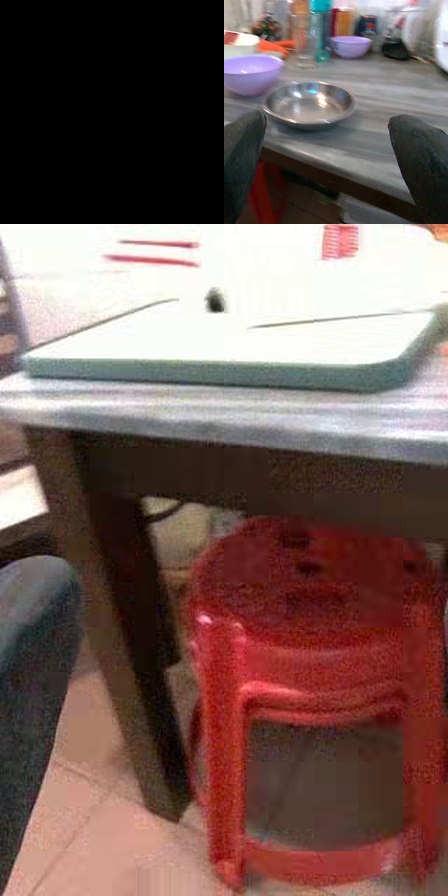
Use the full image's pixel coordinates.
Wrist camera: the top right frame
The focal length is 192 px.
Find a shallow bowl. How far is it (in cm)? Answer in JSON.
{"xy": [308, 103], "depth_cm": 36.6}
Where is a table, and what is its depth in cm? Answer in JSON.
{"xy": [372, 125], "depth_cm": 30.9}
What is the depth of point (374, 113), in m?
0.34
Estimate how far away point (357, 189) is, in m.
0.23
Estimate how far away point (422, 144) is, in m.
0.07
